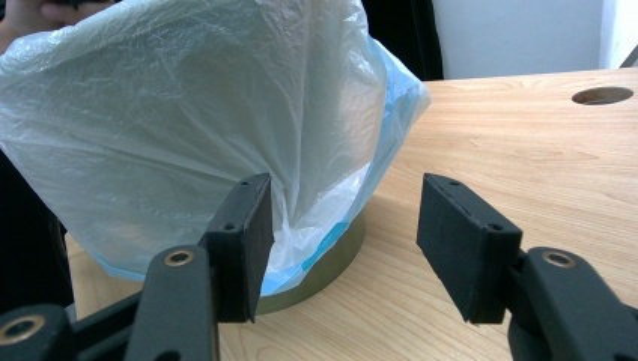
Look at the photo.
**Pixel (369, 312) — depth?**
Close to 21.1 centimeters.

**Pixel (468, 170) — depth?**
Close to 31.0 centimeters.

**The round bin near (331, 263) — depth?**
Close to 23.9 centimeters.

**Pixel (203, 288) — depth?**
Close to 6.4 centimeters.

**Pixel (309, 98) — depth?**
Close to 17.8 centimeters.

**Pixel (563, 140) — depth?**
Close to 30.2 centimeters.

